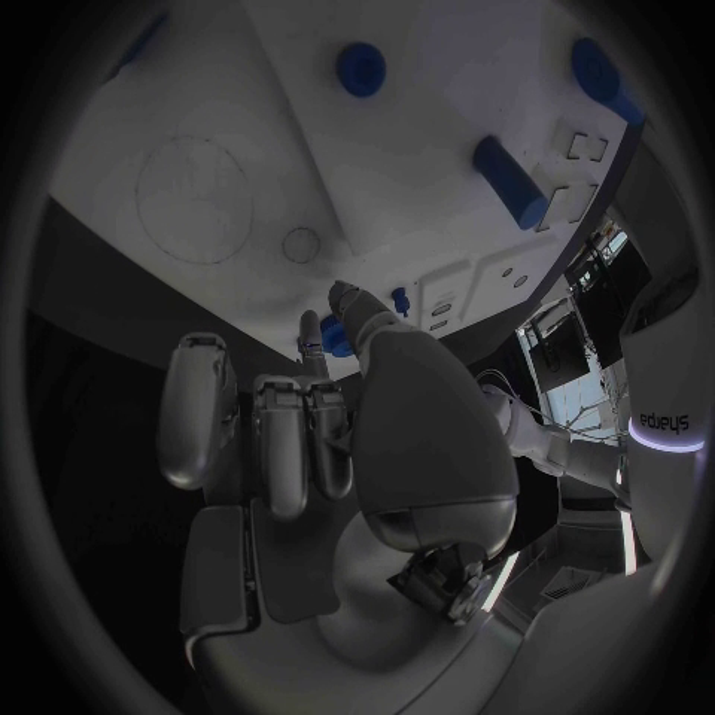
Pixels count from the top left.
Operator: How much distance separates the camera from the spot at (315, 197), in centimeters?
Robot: 8.9 cm.
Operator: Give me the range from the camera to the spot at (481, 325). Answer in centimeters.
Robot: 32.8 cm.
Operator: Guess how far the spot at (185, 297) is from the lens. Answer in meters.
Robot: 0.111 m.
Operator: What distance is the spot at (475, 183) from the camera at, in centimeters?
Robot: 8.3 cm.
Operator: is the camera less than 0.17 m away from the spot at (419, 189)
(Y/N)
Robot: Y.
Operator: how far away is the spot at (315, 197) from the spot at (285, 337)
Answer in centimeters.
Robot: 12.3 cm.
